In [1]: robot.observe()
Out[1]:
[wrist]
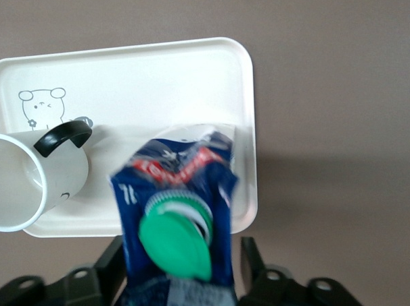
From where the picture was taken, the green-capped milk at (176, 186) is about 107 millimetres away.
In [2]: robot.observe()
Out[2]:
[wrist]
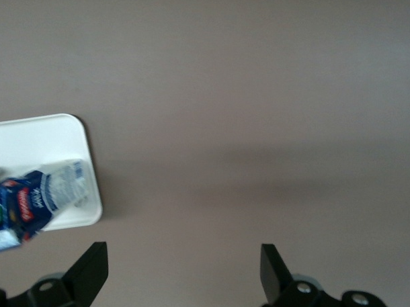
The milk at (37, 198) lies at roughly 372 millimetres from the camera.
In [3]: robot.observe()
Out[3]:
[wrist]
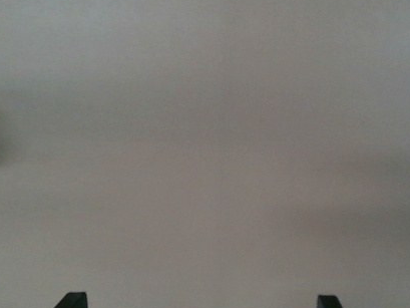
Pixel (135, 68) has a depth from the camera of 553 millimetres.
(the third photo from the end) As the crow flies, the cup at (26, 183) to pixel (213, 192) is 295 millimetres.
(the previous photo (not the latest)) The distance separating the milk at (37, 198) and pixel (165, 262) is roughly 286 millimetres.
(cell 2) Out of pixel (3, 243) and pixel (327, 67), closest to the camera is pixel (3, 243).
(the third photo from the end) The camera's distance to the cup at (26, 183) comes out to 307 millimetres.
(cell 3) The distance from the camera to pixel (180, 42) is 538 millimetres.
